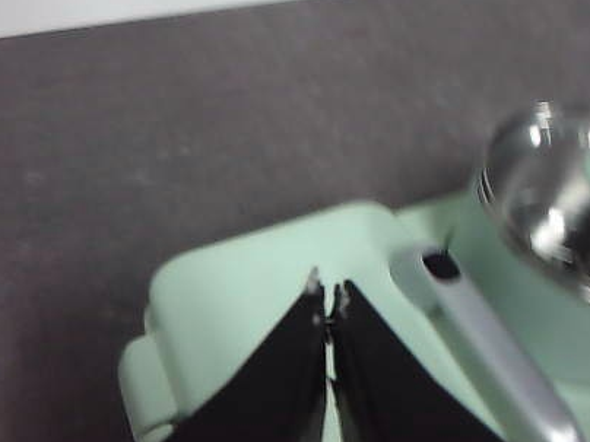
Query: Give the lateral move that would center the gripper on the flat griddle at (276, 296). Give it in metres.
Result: Roughly 0.032 metres left.
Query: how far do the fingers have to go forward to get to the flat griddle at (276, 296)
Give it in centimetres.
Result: Still 21.6 centimetres.
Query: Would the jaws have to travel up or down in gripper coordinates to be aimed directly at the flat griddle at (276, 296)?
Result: It's down in the gripper's frame.
